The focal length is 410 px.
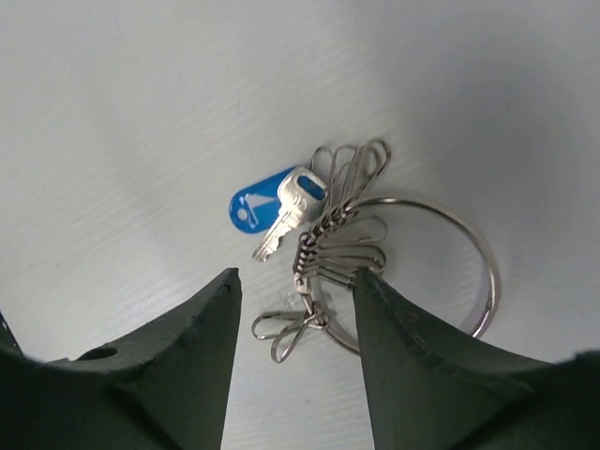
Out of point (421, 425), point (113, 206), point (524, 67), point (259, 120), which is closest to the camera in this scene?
point (421, 425)

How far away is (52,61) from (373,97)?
0.573 ft

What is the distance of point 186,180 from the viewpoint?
205 millimetres

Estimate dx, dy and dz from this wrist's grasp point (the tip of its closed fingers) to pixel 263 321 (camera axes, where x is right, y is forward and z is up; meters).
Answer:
(-0.017, 0.056, -0.030)

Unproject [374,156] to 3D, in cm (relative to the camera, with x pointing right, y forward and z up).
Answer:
(3.2, 17.7, 3.0)

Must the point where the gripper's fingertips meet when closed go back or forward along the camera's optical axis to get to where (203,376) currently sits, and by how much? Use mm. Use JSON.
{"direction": "back", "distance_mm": 58}

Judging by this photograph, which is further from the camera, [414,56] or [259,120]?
[259,120]

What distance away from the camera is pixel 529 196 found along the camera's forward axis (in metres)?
0.162

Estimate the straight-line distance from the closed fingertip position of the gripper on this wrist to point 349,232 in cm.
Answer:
4.5

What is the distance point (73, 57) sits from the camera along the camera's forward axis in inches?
8.40

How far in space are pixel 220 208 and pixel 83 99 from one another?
9.7cm

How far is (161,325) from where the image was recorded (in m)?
0.090

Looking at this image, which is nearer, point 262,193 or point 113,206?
point 262,193

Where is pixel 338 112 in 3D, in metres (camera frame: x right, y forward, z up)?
(0.017, 0.178, 0.050)

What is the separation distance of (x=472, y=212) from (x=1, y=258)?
0.277 m

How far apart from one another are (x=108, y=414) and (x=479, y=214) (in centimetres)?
15.6

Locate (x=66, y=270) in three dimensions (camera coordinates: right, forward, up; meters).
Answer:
(-0.140, 0.240, -0.027)

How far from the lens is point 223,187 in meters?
0.200

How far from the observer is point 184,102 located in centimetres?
19.9

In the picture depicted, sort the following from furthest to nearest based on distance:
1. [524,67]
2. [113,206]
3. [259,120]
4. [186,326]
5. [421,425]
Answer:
[113,206] → [259,120] → [524,67] → [186,326] → [421,425]

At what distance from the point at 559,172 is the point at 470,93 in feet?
0.153

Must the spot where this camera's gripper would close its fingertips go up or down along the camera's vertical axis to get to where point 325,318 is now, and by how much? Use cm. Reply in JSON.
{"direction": "down", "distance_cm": 2.5}

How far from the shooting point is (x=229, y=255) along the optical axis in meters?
0.205

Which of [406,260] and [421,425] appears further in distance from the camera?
[406,260]

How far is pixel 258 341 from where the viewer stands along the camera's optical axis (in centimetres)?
20.9

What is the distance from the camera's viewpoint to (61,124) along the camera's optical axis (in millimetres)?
223

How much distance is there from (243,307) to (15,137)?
16.8cm
